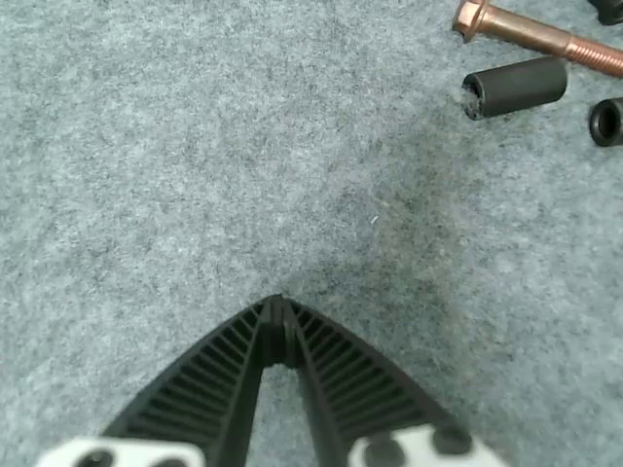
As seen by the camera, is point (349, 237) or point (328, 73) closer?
point (349, 237)

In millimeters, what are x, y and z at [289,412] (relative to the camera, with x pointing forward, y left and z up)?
(148, 7, -60)

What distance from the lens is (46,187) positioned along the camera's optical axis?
0.568 feet

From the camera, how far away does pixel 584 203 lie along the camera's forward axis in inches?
6.61

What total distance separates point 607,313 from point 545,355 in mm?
28

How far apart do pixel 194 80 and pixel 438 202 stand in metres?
0.113

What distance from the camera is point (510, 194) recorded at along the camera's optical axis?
16.9cm

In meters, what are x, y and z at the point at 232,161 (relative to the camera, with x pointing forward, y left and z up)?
(0.175, 0.031, 0.028)

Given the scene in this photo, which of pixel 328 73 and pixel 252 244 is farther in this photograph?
pixel 328 73

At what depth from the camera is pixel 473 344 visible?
154 millimetres

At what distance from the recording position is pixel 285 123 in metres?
0.180

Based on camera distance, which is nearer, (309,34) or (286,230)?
(286,230)

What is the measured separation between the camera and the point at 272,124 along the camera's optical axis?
0.180 metres

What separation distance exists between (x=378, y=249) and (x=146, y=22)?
5.63 inches

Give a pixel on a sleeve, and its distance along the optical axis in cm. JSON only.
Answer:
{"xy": [516, 87], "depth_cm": 16.5}

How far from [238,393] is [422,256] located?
0.316 feet

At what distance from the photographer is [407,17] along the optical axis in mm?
194

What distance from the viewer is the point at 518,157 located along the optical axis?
0.570ft
